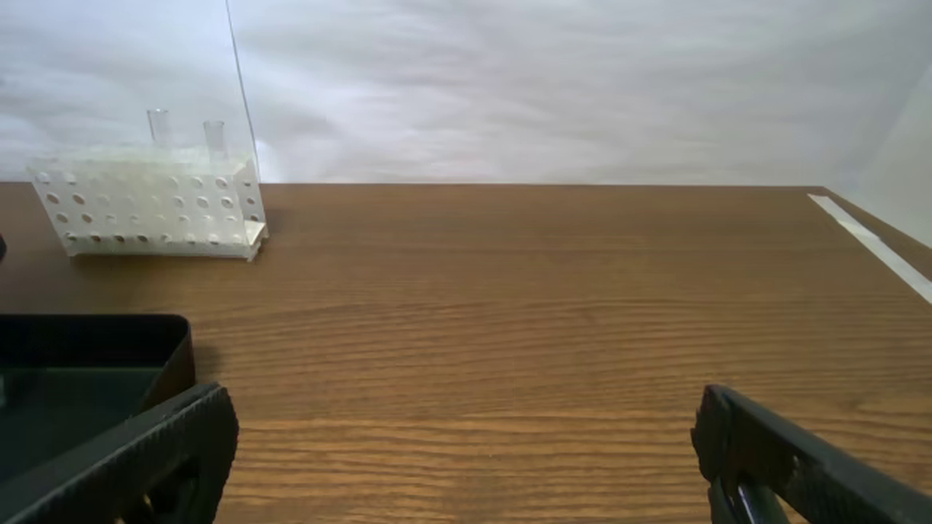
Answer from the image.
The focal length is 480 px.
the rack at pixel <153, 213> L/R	left
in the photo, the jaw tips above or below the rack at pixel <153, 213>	below
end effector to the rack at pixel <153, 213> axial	0.300 metres
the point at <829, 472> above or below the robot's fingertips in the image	below
